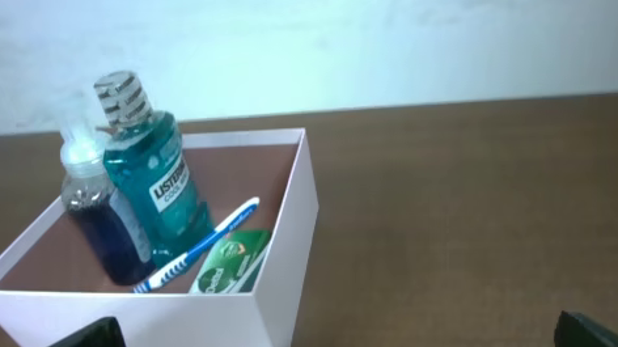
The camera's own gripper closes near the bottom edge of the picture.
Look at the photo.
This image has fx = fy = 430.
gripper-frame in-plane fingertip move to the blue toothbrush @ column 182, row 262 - Left 13 cm, down 14 cm.
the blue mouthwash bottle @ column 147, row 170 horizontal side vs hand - Left.
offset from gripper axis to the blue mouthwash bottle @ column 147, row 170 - Left 14 cm, down 6 cm.
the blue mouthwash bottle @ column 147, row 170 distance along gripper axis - 23 cm.
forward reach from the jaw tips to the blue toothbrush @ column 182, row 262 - 24 cm.
